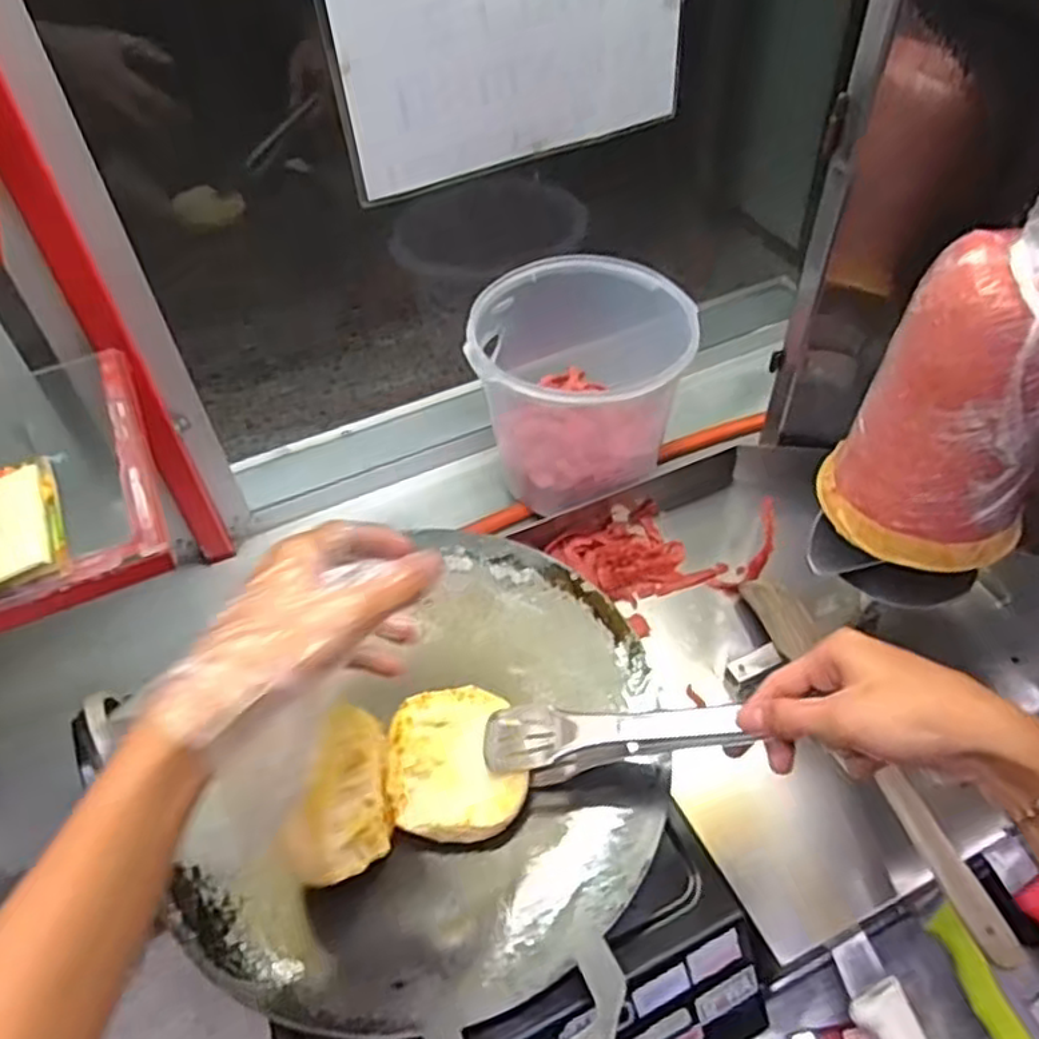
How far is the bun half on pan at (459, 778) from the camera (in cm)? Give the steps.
Endpoints: (457, 687), (457, 844)
Actual size: about 10.0 cm
Size in pixels = 844 - 687 = 157 px
Focal length: about 820 px
Distance from the camera = focal length * actual size / size in pixels = 820 * 10.0 / 157 = 52.2 cm
